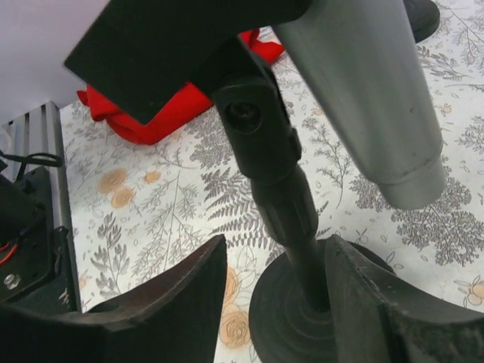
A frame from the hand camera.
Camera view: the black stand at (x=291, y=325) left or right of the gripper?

right

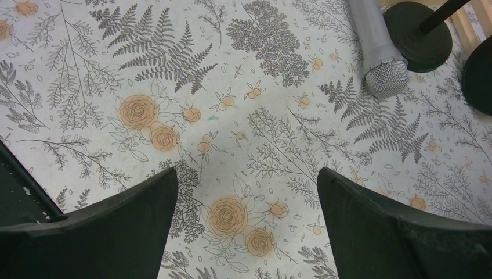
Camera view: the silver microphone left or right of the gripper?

right

